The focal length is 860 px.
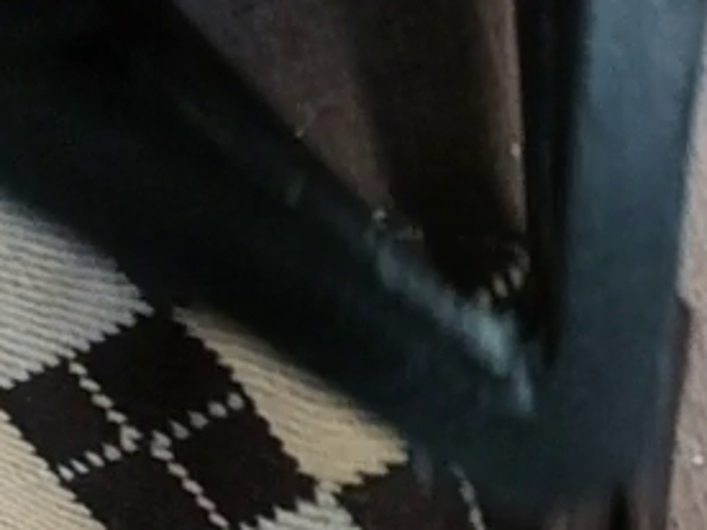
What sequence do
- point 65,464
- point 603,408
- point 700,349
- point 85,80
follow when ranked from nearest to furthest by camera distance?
1. point 85,80
2. point 603,408
3. point 700,349
4. point 65,464

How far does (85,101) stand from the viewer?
0.170 feet

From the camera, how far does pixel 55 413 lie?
13.1 cm

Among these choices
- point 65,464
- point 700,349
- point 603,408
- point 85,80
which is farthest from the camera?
point 65,464

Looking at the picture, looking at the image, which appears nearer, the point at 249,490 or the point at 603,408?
the point at 603,408

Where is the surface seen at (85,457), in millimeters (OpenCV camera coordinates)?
(-43, 29, 130)

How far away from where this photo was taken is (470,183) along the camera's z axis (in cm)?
11.3

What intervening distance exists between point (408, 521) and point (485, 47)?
0.065 meters

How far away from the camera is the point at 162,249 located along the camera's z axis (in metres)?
0.060

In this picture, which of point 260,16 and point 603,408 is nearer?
point 603,408

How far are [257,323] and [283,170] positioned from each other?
12mm

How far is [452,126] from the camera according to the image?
0.114 m

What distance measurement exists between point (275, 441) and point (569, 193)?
0.225ft

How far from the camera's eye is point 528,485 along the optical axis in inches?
3.12

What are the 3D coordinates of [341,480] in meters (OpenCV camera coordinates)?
(-0.002, 0.029, 0.115)

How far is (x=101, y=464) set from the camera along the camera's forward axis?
0.129 metres

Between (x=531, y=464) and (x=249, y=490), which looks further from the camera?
(x=249, y=490)

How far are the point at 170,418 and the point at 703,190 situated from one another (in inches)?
3.19

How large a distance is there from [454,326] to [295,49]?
6.5 cm

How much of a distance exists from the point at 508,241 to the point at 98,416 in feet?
0.221

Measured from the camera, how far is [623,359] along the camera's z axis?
72 mm

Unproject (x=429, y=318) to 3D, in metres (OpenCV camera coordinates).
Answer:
(0.006, 0.004, 0.068)

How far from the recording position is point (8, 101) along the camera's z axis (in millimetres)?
50
